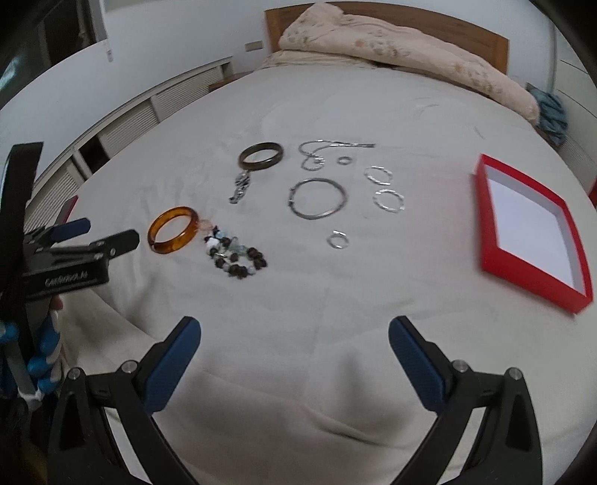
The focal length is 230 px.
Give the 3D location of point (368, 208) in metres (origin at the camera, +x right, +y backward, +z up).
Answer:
(0.084, -0.246, 0.048)

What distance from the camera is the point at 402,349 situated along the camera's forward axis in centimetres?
8.9

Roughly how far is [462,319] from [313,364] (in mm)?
136

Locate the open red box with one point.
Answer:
(530, 228)

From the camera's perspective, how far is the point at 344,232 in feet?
0.755

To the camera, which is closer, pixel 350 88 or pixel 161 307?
pixel 161 307

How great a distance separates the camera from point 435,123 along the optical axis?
0.398m

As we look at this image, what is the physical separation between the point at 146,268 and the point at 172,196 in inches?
5.33

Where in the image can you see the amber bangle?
[172, 230]

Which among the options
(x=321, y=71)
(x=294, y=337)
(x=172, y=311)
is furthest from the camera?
(x=321, y=71)

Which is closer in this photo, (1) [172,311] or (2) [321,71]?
(1) [172,311]

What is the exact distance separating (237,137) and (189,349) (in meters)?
0.430

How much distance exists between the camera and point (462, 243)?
20.1 cm

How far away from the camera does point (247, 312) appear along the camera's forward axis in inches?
7.47

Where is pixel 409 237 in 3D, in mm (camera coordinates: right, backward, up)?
(118, -215, 14)

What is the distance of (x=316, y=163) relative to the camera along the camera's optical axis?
314 mm

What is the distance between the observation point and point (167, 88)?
1.126 m

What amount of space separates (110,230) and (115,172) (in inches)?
12.29

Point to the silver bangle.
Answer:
(318, 199)

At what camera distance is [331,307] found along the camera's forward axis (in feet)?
0.603
